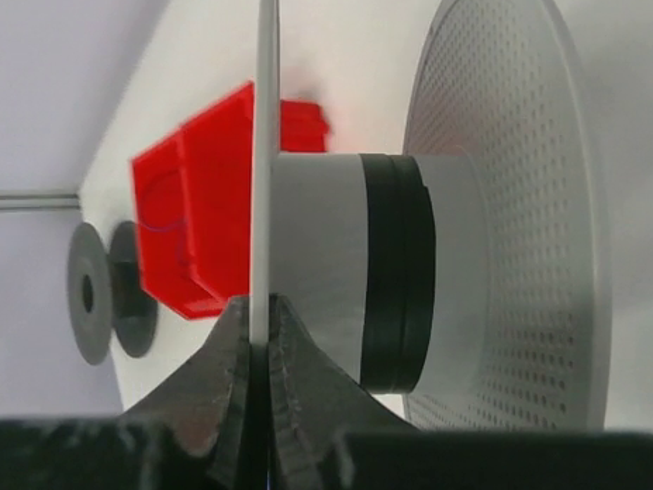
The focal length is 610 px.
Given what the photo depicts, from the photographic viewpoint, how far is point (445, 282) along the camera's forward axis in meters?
0.179

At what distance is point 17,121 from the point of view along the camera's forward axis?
840 mm

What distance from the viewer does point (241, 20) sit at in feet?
1.944

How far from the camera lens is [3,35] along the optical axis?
27.43 inches

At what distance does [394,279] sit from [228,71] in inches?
19.49

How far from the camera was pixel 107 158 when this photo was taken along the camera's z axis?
911 millimetres

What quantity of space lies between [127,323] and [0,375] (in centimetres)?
23.3

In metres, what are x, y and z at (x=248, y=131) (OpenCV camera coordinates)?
(-0.077, -0.109, 0.568)

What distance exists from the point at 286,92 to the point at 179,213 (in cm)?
19.3

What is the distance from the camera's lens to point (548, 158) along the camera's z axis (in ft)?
0.488

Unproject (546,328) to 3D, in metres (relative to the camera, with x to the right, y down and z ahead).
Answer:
(0.051, 0.019, 0.148)

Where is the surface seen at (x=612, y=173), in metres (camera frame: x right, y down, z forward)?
(0.148, -0.038, 0.330)

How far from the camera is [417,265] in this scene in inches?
6.99

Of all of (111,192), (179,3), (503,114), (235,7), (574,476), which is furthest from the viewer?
(111,192)

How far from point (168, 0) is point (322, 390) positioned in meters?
0.732

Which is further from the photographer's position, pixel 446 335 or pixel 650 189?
pixel 650 189

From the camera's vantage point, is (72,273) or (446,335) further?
(72,273)

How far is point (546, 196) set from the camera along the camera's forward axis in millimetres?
150

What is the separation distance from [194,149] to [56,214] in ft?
2.072

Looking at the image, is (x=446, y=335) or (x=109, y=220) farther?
(x=109, y=220)

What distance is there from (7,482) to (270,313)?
94 mm

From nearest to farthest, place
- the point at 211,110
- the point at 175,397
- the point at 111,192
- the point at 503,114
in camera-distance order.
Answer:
the point at 175,397, the point at 503,114, the point at 211,110, the point at 111,192

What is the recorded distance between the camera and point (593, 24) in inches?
13.04
